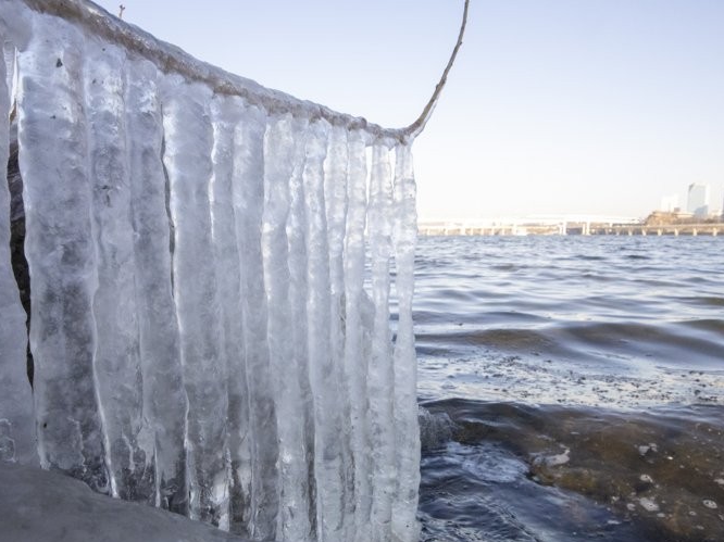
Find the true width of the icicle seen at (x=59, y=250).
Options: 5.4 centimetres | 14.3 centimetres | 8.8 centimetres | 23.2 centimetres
5.4 centimetres
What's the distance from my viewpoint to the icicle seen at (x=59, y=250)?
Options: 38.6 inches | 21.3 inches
21.3 inches
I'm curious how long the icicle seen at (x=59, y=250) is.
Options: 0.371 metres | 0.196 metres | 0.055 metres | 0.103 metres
0.371 metres
